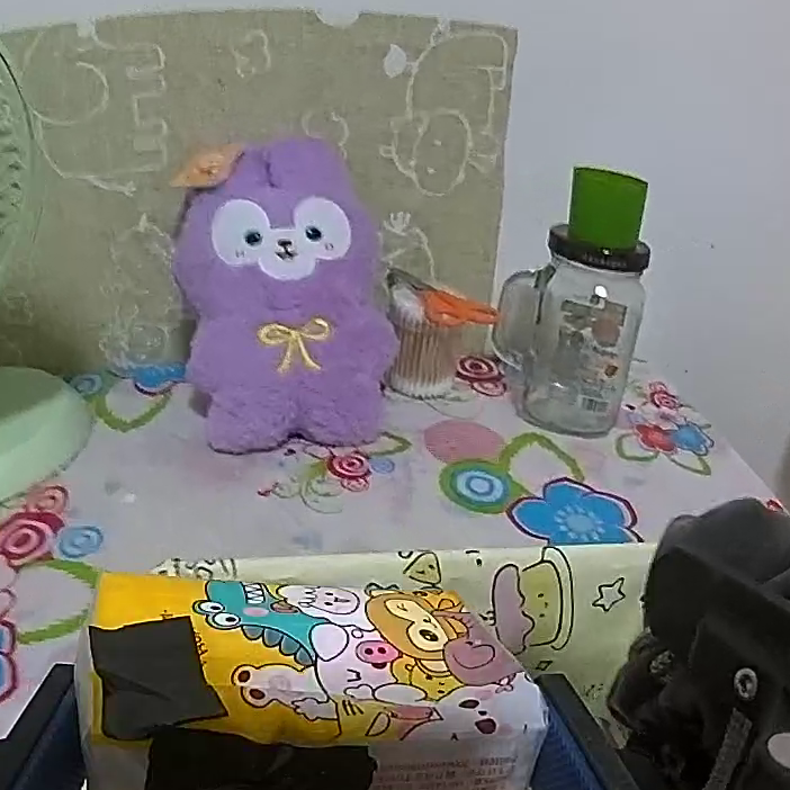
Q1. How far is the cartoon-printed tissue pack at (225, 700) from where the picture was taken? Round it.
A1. 10 cm.

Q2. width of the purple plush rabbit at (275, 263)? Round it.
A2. 12 cm.

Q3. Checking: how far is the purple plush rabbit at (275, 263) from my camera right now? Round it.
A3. 42 cm.

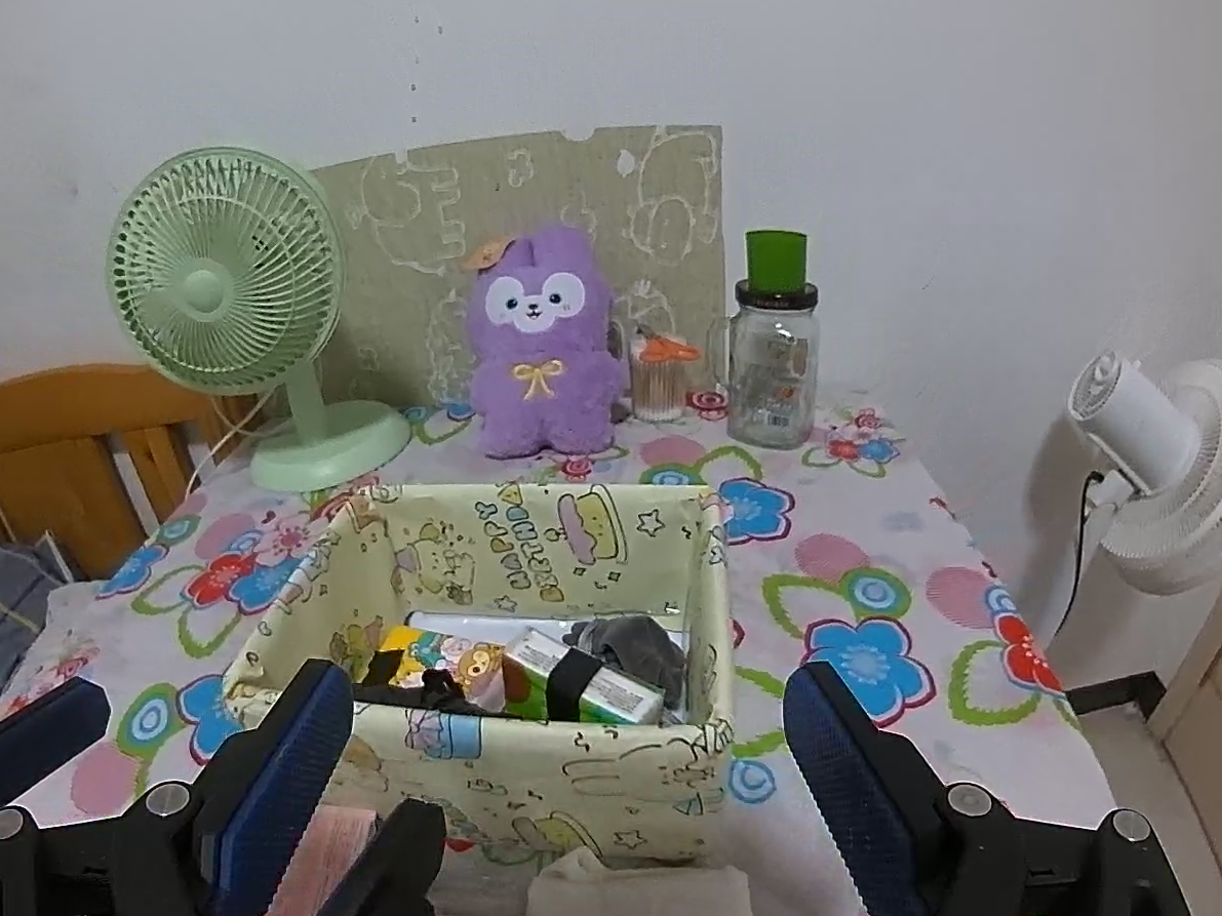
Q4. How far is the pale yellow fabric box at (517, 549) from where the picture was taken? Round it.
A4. 34 cm.

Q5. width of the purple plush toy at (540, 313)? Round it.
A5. 12 cm.

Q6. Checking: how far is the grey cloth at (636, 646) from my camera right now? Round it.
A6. 27 cm.

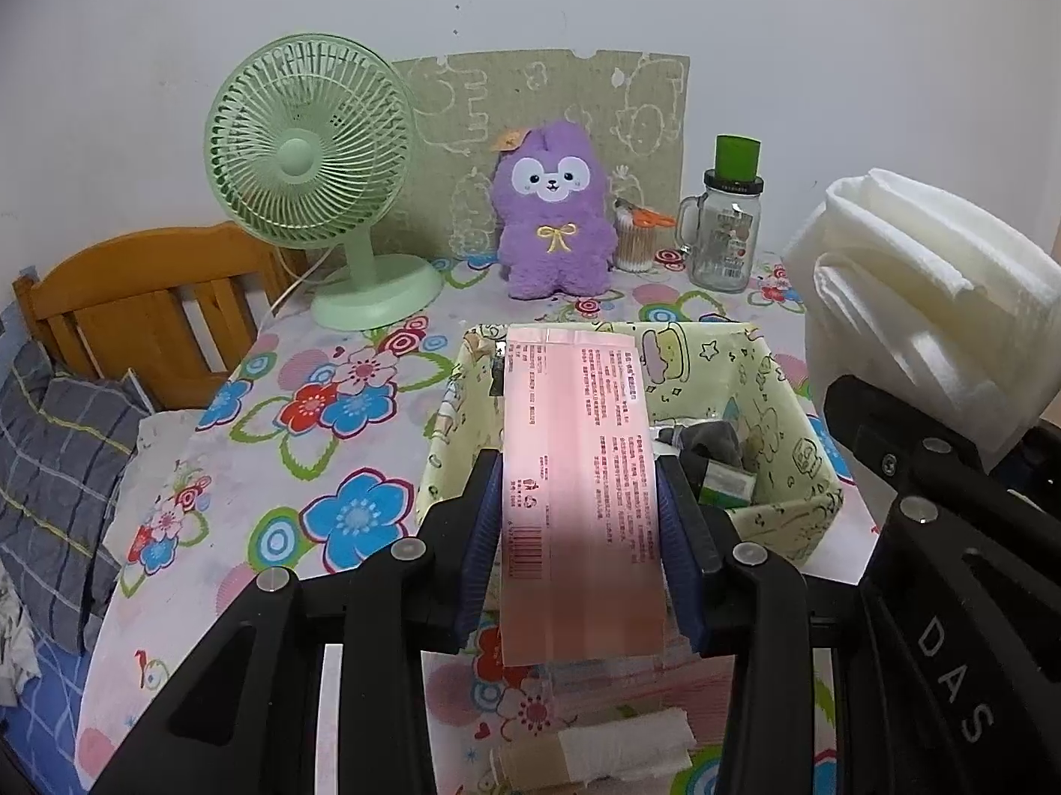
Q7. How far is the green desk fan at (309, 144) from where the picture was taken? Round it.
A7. 32 cm.

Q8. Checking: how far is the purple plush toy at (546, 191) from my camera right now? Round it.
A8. 50 cm.

